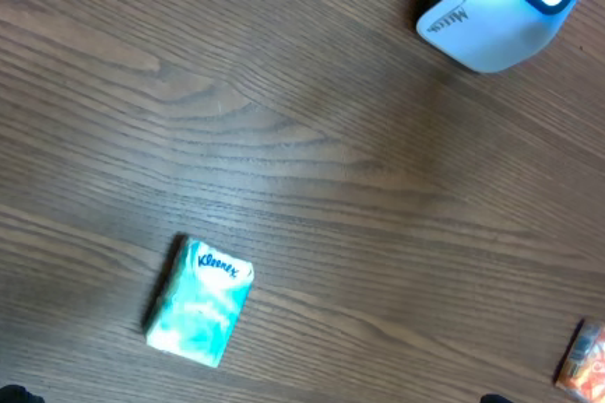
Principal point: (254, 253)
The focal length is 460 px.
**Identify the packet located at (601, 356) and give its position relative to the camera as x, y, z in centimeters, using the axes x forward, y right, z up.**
(43.8, 34.0, -10.2)

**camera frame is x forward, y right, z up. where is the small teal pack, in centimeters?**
(29.6, -3.8, -4.5)

